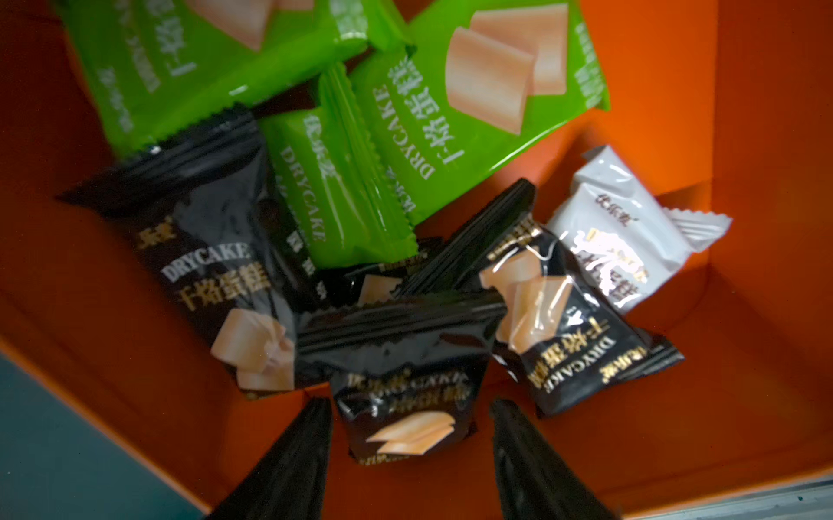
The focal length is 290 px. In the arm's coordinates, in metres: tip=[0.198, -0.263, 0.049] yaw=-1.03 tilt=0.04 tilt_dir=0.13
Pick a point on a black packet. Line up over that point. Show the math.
Black packet: pixel (406, 382)
Spot straight below the gripper: (412, 417)
Error right in the picture ≈ -0.002 m
Error up in the picture ≈ 0.016 m
Picture right, in the arm's axes = (cos(yaw), sin(yaw)) = (cos(-1.03), sin(-1.03)) = (0.515, -0.857)
Picture up, in the arm's axes = (-sin(yaw), cos(yaw)) = (0.857, 0.515)
Move = error right × picture right + error up × picture up = -0.002 × (0.515, -0.857) + 0.016 × (0.857, 0.515) = (0.013, 0.010) m
Goal = tip + move = (0.198, -0.263) + (0.013, 0.010) = (0.211, -0.253) m
Distance to move = √(0.013² + 0.010²) = 0.016 m
Lined up before moving (within 0.02 m)? 0.016 < 0.02, so yes
